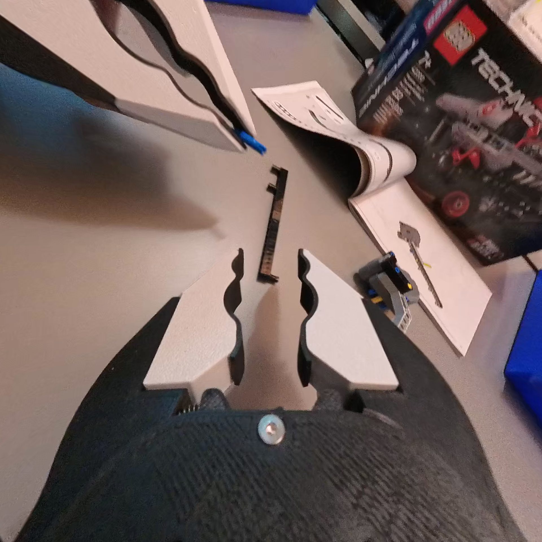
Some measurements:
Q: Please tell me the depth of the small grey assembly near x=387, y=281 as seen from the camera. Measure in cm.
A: 18.9 centimetres.
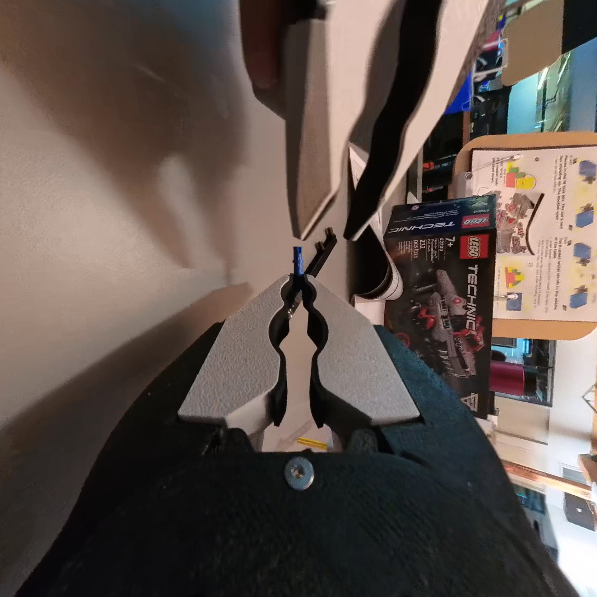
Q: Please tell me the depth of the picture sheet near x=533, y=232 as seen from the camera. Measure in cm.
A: 41.9 centimetres.
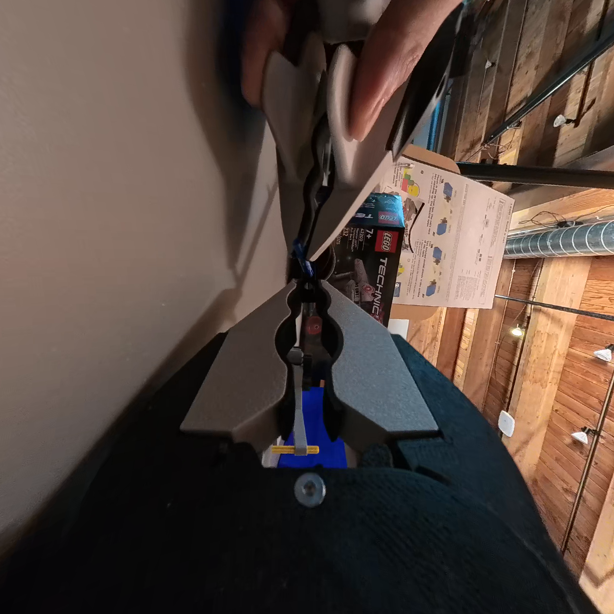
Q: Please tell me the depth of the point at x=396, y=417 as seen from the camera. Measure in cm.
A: 6.7 centimetres.
